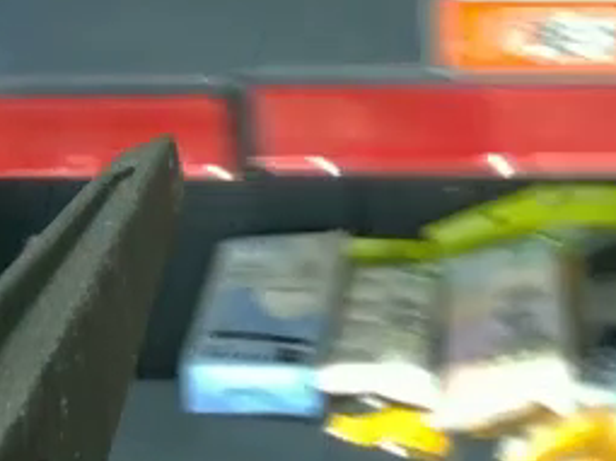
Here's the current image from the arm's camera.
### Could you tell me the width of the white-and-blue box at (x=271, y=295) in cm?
12.6

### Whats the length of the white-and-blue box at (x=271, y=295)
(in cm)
17.6

